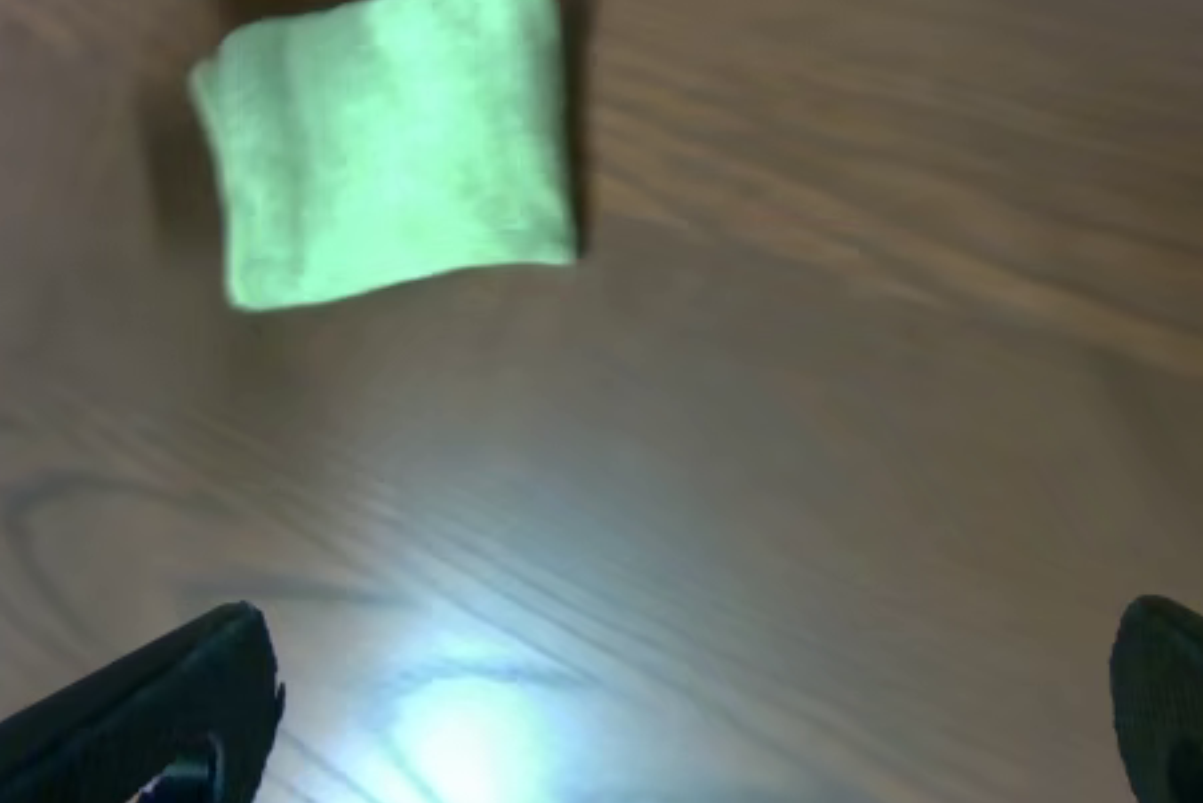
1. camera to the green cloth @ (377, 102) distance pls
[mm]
355 millimetres
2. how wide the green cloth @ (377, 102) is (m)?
0.151 metres
